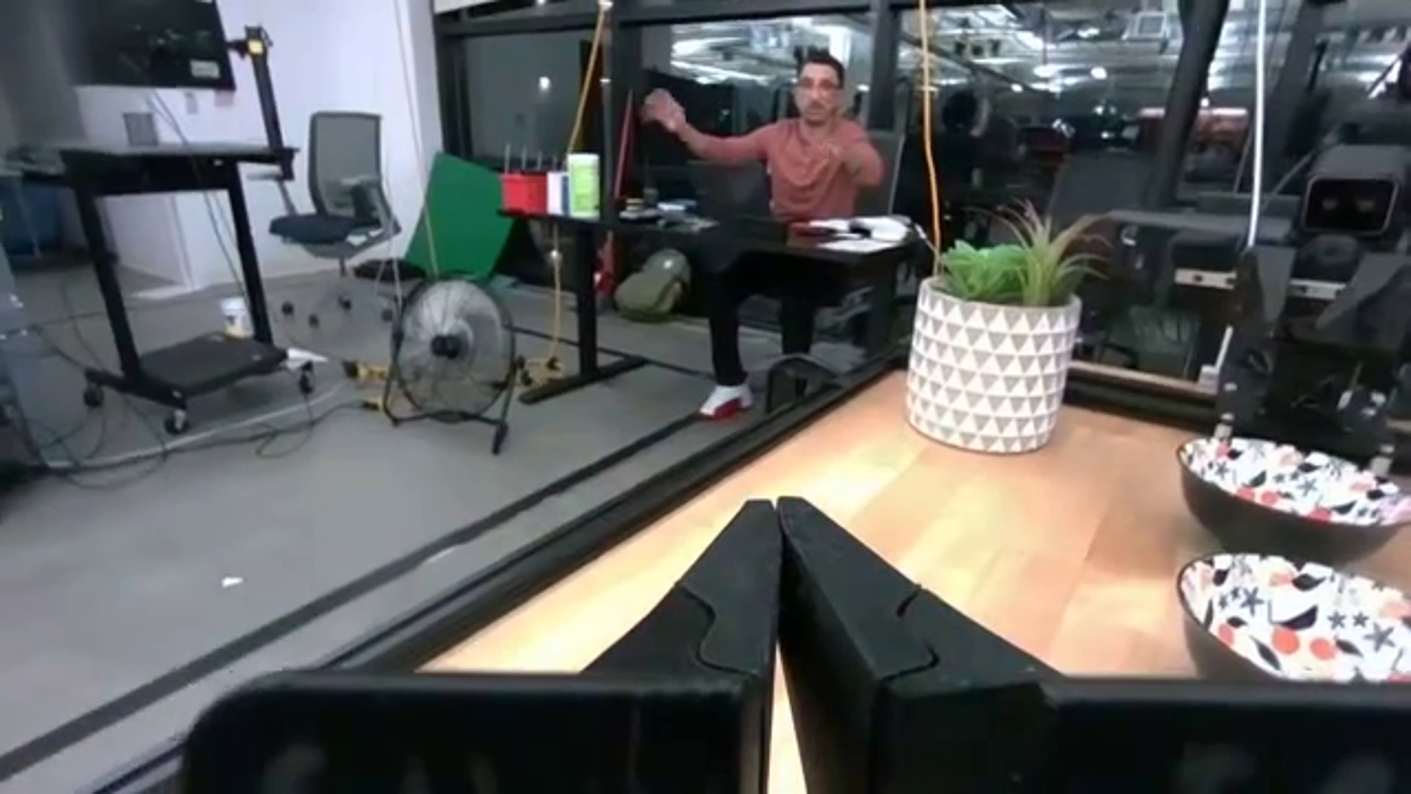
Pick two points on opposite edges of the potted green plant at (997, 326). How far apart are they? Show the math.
Actual size ≈ 12.6 cm
Opposite edges: (917, 313), (1073, 340)
Size in the image = sqrt((1073 - 917)^2 + (340 - 313)^2) = 158 px
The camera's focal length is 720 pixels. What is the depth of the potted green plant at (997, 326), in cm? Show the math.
Depth = focal length * actual size / size in the image = 720 * 12.6 / 158 = 57.4 cm
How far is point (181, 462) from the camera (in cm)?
228.6
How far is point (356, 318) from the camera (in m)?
3.660
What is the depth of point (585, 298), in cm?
298.6
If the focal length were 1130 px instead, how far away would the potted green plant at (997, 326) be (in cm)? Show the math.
Depth = focal length * actual size / size in the image = 1130 * 12.6 / 158 = 90.1 cm
